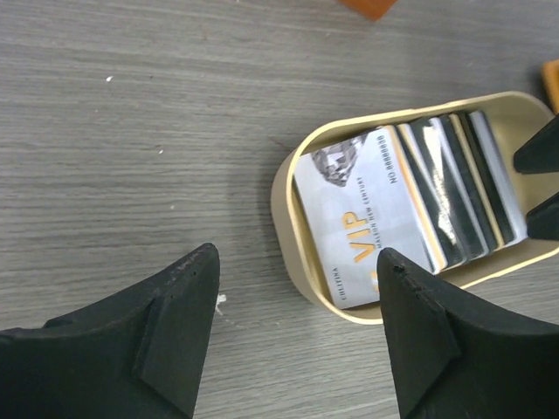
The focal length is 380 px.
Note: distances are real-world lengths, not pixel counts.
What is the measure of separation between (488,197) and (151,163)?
0.629 ft

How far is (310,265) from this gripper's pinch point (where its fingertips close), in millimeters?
42

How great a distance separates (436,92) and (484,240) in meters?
0.11

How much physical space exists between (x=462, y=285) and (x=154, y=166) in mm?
175

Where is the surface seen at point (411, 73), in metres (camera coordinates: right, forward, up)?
(0.090, 0.250, 0.092)

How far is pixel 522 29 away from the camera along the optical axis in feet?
0.93

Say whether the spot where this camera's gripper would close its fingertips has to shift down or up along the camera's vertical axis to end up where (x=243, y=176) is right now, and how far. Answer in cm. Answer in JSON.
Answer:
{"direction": "up", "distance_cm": 3.7}

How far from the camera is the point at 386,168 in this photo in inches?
7.51

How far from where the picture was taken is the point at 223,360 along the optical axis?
7.84 inches

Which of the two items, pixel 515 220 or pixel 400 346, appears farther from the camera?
pixel 515 220

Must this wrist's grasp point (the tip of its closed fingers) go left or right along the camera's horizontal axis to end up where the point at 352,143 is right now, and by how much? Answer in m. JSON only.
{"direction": "right", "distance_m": 0.030}

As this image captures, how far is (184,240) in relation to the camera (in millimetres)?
201

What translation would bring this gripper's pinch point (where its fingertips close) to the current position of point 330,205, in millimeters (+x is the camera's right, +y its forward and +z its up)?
(19, 43, 21)

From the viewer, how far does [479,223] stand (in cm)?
21.1

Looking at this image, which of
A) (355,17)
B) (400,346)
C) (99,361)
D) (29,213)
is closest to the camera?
(99,361)

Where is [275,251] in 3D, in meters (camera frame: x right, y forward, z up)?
(-0.002, 0.213, -0.024)

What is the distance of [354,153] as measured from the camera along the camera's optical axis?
0.626ft

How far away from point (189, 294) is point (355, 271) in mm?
100

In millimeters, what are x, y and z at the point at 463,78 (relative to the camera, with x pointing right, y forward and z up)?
(132, 262, 94)

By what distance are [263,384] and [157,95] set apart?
0.541 feet

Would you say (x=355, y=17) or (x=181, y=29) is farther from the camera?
(x=355, y=17)

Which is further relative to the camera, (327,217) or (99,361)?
(327,217)

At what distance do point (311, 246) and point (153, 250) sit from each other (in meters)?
0.08

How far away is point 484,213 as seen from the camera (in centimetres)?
21.3

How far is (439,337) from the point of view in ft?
0.26

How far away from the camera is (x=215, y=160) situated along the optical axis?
0.21 meters

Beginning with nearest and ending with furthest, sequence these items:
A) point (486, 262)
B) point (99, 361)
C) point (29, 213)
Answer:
point (99, 361) < point (29, 213) < point (486, 262)
